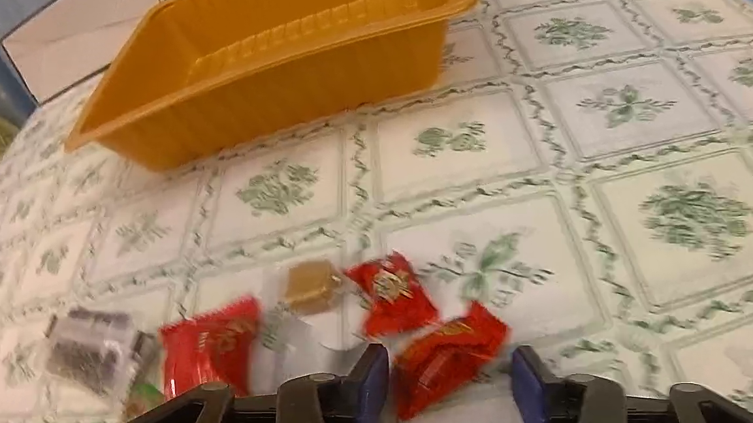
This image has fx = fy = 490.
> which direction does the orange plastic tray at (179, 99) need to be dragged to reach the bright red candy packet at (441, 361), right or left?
right
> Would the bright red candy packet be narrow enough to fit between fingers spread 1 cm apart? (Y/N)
N
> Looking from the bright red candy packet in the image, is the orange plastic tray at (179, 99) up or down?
up
